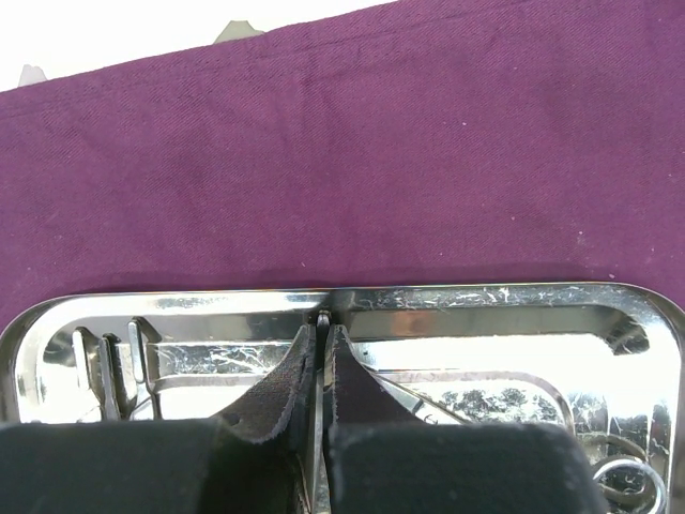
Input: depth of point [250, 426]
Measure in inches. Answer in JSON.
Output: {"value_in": 2.6}
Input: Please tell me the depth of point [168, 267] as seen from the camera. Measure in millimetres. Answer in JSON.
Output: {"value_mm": 148}
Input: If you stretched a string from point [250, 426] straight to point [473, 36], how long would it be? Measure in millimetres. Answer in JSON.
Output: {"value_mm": 130}
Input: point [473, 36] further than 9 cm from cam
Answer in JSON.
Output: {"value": true}
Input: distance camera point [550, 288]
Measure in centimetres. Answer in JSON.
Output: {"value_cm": 14.4}
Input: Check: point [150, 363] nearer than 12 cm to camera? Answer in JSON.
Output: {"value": false}
